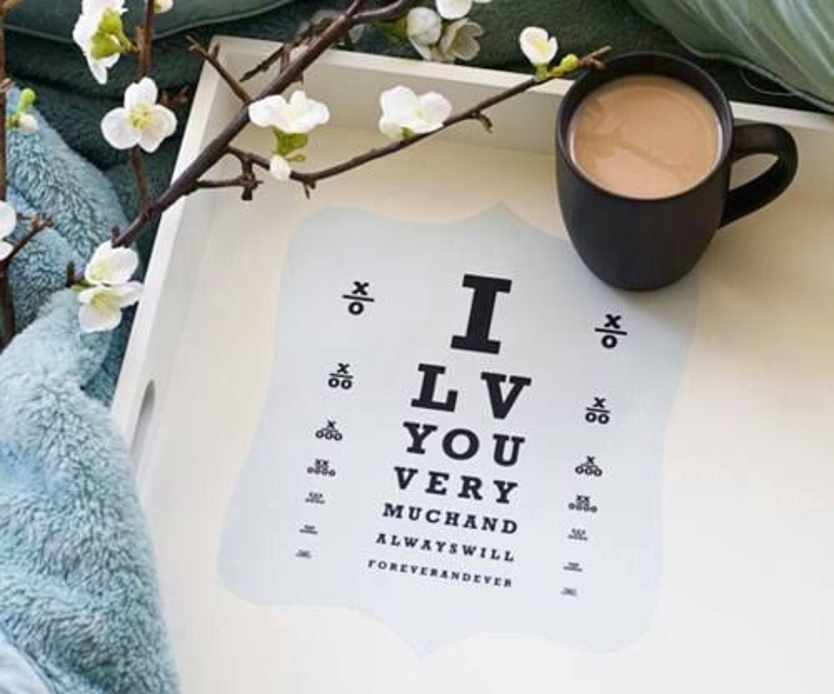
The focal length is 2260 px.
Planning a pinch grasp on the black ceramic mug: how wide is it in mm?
115 millimeters
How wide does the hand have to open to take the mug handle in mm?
34 millimeters
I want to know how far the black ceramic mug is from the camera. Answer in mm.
1125 millimeters
